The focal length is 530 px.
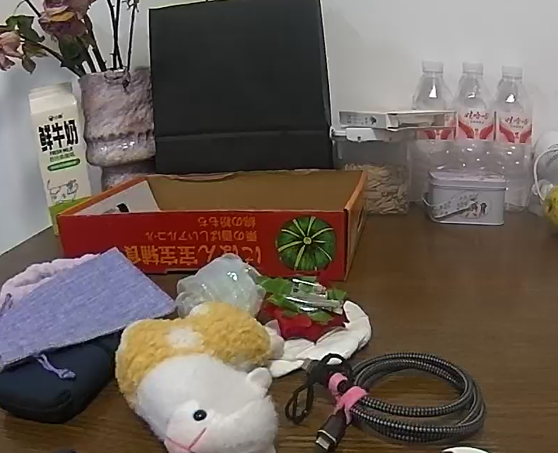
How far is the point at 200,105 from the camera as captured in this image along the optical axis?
74.1cm

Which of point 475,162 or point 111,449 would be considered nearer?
point 111,449

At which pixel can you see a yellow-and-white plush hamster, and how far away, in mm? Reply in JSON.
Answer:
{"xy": [203, 379], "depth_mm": 260}

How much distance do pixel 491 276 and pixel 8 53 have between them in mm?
687

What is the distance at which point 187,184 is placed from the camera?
758mm

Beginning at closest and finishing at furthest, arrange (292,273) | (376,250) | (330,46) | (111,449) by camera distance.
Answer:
(111,449), (292,273), (376,250), (330,46)

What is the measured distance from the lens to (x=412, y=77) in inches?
30.80

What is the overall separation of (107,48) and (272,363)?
68.2 centimetres

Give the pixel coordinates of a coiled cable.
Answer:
[398,390]

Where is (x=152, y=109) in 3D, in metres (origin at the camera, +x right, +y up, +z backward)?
(-0.186, 0.181, -0.768)

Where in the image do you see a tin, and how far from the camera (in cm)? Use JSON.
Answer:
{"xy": [465, 199], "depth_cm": 68.1}

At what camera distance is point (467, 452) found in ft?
0.774

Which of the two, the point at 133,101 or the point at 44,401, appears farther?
the point at 133,101

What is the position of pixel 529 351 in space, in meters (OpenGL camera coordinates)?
(0.191, -0.087, -0.359)

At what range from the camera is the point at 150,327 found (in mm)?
300

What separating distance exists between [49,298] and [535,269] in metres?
0.481

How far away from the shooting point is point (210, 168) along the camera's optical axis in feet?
2.491

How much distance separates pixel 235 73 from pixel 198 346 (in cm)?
51.5

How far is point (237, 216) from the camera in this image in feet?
1.666

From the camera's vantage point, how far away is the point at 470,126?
2.405 feet
